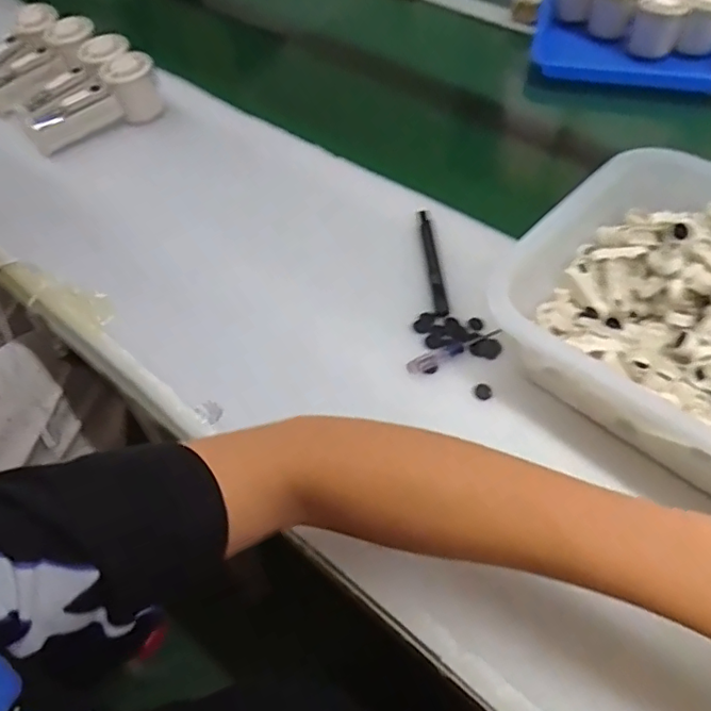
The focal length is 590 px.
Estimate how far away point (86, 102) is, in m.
0.66
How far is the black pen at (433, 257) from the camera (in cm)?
55.0
